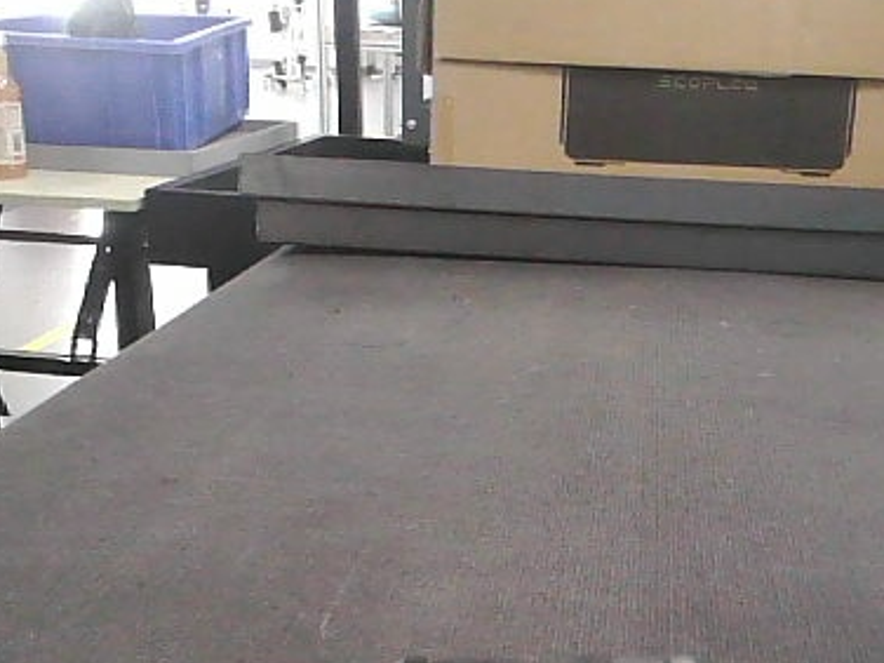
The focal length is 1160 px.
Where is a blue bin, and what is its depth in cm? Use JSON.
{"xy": [161, 90], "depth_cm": 159.2}
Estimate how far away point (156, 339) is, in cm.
79.5
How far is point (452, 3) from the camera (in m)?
0.975
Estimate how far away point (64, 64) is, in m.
1.568
